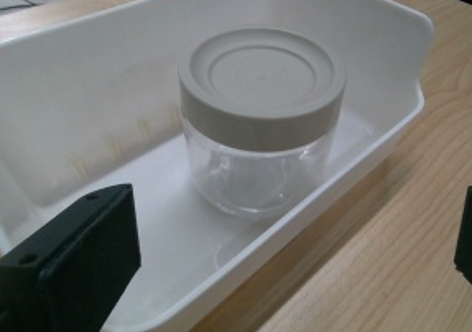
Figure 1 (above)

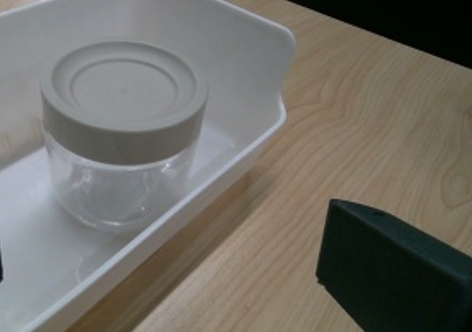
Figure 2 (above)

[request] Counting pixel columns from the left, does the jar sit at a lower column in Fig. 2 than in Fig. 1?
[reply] Yes
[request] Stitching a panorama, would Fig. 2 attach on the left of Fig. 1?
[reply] No
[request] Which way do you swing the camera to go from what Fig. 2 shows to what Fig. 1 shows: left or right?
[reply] Left
